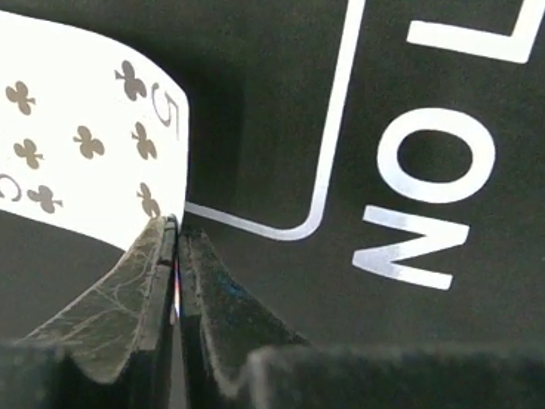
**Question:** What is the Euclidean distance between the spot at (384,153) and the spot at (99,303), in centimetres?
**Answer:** 7.3

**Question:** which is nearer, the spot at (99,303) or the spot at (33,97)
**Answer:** spot at (99,303)

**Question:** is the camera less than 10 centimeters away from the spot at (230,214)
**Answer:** Nope

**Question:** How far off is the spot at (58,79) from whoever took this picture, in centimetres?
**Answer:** 15.4

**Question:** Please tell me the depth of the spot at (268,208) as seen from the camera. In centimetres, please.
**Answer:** 15.5

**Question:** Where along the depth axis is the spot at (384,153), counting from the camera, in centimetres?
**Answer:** 14.0

